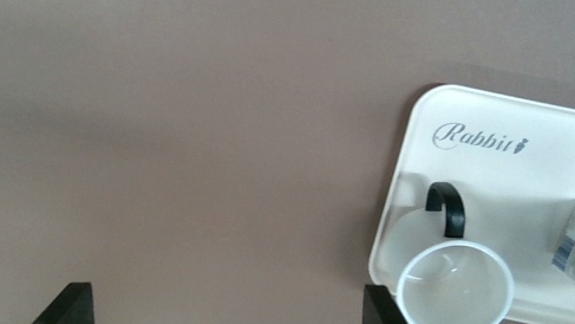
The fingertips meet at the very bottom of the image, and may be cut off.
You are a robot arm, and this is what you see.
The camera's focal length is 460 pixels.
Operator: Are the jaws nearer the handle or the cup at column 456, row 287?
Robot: Should be the handle.
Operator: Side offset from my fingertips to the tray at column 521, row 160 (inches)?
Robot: Best guess: 10.4 inches right.
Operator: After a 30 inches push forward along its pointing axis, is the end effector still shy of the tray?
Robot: no
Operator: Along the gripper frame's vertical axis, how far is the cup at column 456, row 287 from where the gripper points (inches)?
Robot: It's 4.5 inches down.
